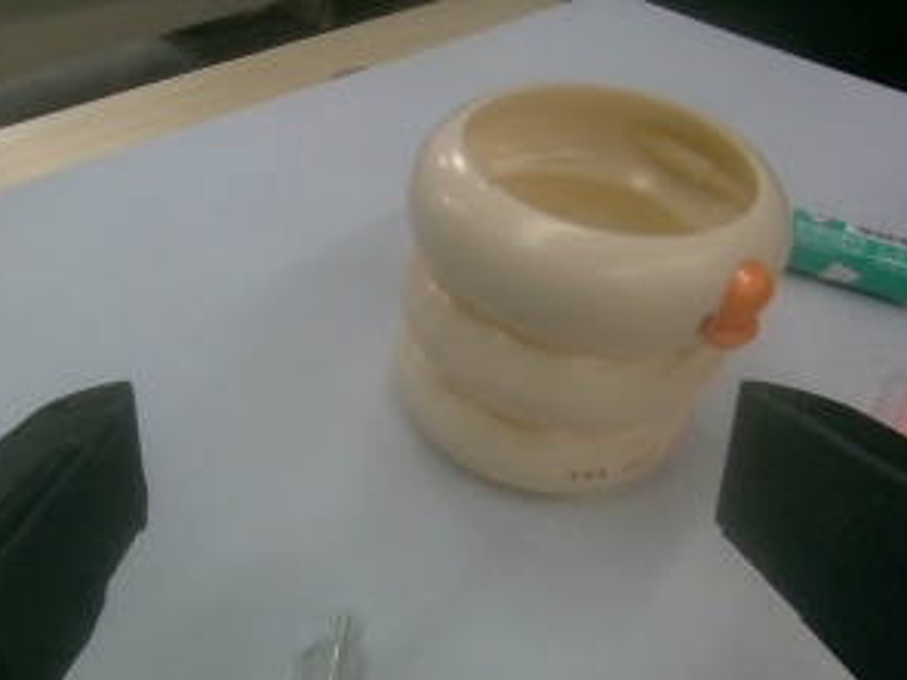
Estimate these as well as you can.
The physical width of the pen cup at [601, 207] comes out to 94 millimeters.
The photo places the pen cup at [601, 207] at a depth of 218 millimeters.
